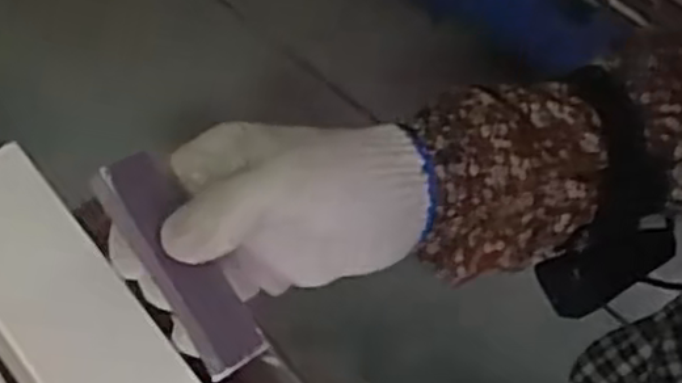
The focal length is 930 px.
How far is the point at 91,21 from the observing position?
1.605 m

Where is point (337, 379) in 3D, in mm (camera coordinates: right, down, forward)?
(-4, 233, 1158)

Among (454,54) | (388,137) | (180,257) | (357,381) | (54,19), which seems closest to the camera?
(180,257)

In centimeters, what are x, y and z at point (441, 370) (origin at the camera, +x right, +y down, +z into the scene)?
(12.4, 22.3, 117.6)

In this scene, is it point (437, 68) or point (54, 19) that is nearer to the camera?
point (437, 68)

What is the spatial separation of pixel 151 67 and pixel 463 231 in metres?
1.271

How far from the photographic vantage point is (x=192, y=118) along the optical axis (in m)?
1.650

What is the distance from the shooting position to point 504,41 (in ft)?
4.285

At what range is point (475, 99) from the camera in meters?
0.434

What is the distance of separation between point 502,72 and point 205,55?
52.5 cm

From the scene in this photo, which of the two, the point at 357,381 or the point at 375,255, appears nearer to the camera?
the point at 375,255

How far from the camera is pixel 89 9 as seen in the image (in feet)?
5.208

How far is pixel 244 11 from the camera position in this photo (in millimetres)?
1513

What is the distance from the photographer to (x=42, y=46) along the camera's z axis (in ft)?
5.431

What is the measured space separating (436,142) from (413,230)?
4.1cm

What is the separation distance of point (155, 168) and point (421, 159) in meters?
0.118

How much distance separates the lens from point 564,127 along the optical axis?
0.433 m

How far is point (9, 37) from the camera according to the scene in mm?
1650

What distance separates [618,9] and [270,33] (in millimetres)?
592

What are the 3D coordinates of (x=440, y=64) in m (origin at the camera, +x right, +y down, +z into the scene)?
(0.140, -0.180, 1.346)

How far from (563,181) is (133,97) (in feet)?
4.447

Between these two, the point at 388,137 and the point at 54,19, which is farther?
the point at 54,19

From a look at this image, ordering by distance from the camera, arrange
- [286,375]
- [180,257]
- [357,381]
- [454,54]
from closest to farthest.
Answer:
[180,257] < [286,375] < [357,381] < [454,54]
